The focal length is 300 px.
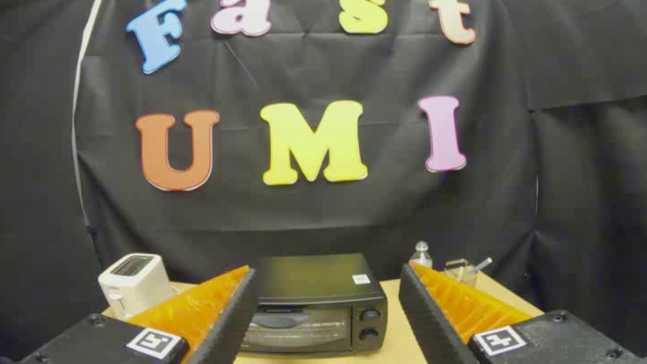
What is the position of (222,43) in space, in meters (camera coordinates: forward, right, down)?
(1.018, -0.411, -0.626)

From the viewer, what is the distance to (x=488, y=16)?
3.472 ft

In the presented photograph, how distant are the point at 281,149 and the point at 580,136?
117.5cm

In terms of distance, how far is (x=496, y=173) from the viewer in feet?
3.546

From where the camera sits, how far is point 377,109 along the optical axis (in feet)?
3.511

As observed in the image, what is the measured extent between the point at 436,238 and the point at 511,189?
408 mm

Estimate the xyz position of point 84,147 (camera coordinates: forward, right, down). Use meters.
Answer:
(0.936, -1.006, -0.140)

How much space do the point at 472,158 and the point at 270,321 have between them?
3.265 ft

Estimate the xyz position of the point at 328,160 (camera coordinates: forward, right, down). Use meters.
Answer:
(1.054, 0.016, -0.088)

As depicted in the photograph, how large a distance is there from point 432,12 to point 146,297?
1612 millimetres

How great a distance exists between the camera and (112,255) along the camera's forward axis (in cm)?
100.1

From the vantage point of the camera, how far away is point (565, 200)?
2.987 ft

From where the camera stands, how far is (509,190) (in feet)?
3.500

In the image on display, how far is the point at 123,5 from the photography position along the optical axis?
95.5cm

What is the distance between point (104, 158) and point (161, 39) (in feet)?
2.062

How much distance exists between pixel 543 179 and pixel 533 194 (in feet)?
0.300

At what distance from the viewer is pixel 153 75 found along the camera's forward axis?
1000 millimetres

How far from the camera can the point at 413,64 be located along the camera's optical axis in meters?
1.064
